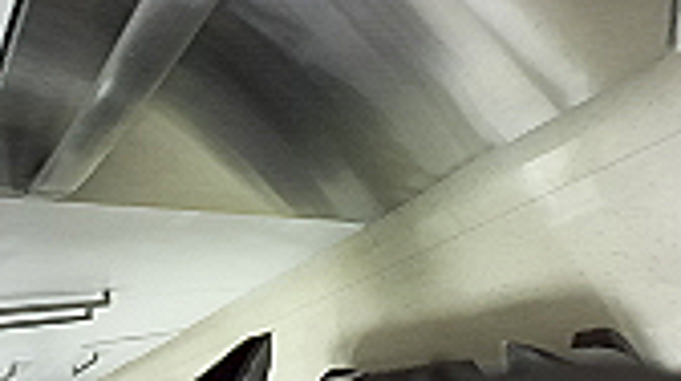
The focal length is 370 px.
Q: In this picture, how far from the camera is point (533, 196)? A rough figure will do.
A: 0.76 metres
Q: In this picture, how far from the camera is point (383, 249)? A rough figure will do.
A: 0.98 metres
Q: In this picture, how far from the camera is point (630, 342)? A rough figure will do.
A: 0.63 metres
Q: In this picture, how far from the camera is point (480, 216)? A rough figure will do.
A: 0.82 metres
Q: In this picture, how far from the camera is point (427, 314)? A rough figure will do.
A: 0.87 metres
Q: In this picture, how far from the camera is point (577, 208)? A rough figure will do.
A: 0.71 metres
